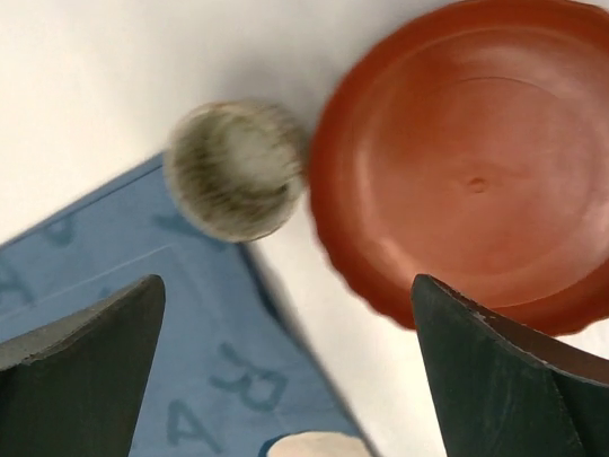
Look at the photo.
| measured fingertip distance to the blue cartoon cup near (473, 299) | Can't see any blue cartoon cup |
| claw tip to the cup distance | 12.1 cm |
| plate position in the image | (490, 160) |
